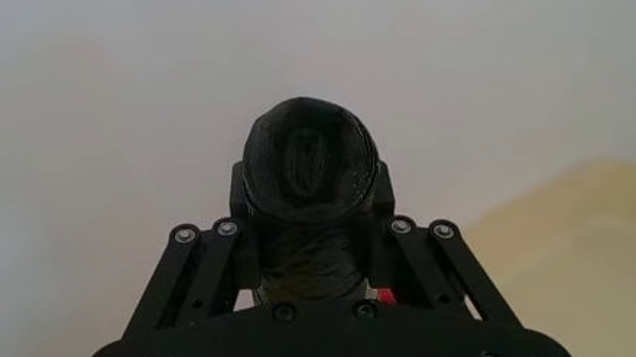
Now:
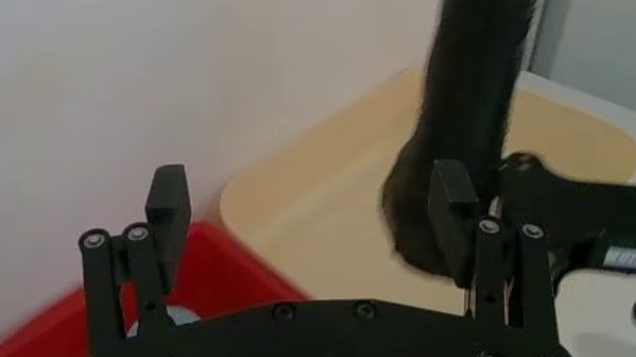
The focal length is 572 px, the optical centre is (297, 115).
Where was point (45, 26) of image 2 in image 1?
[353, 70]
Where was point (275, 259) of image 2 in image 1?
hidden
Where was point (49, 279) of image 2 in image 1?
hidden
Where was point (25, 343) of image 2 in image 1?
hidden
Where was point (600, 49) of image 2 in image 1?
out of view
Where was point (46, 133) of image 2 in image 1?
hidden
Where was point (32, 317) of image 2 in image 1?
hidden
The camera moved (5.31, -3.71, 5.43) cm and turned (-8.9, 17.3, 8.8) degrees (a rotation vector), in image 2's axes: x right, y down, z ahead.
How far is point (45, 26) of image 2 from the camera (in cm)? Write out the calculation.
Match in image 1: (353, 70)
Lens distortion: small
With the camera's turn undone = (353, 70) rotated by (8.9, -17.3, -8.8) degrees = (163, -18)
Shift in x = 163 - 45 = 118 px
Pixels from centre = 163 - 297 = -134 px
Depth = (focal length × move right - pixels from centre × move ahead) / shift = (572 × 5.31 - (-134) × 5.43) / 118 = (3037.32 - (-727.62)) / 118 = 3764.94 / 118 = 31.9 cm
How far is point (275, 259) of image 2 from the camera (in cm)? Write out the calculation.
Match in image 1: hidden, so can't triangulate
Depth by eye ≈ 56.1 cm
